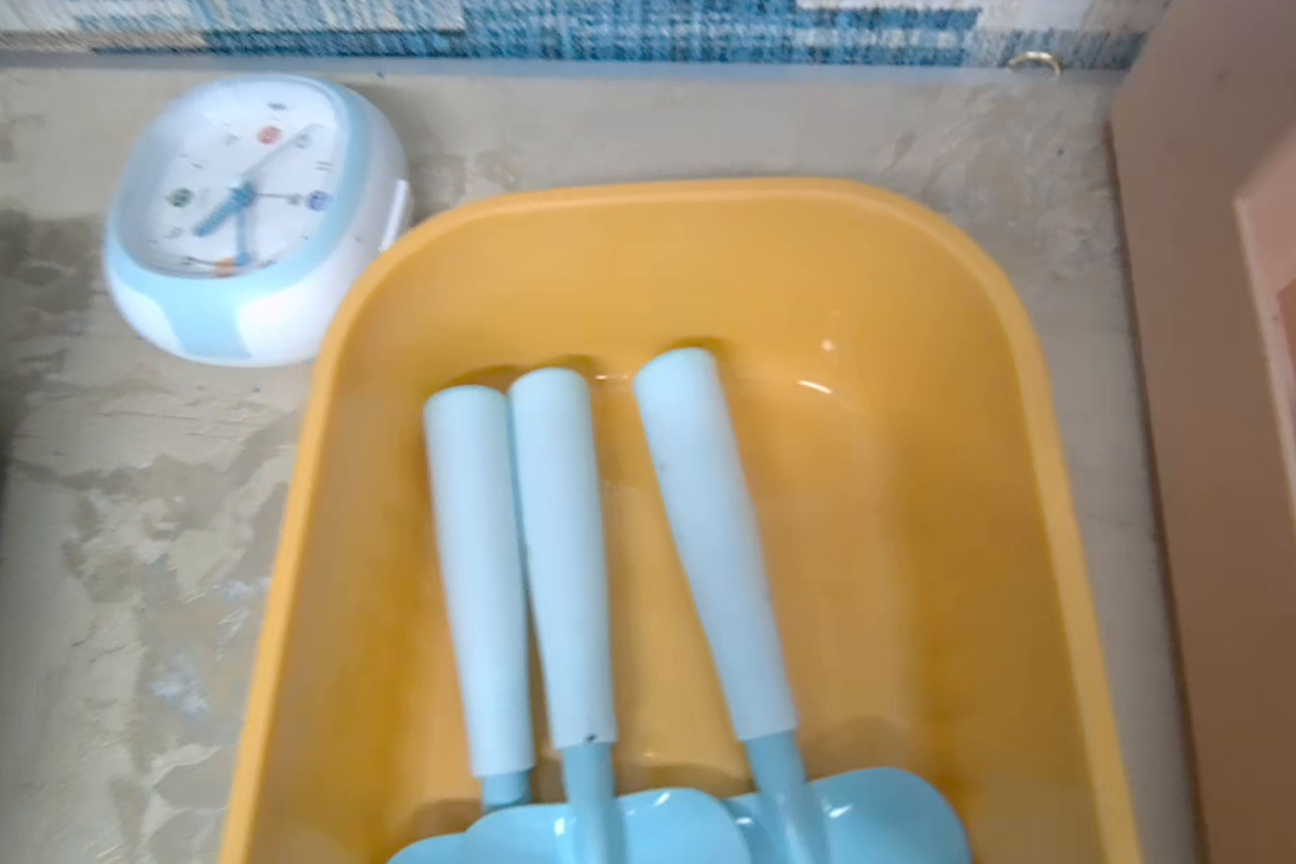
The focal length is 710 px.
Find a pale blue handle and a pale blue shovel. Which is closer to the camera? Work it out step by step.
Pale blue handle: pixel (468, 413), depth ≈ 20.6 cm
Pale blue shovel: pixel (861, 846), depth ≈ 16.8 cm
Compare the depths: 16.8 < 20.6
Closer: pale blue shovel
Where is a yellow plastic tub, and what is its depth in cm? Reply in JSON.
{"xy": [861, 316], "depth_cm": 19.8}
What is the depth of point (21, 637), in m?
0.23
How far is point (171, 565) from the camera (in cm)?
23.7
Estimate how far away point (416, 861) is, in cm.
18.1
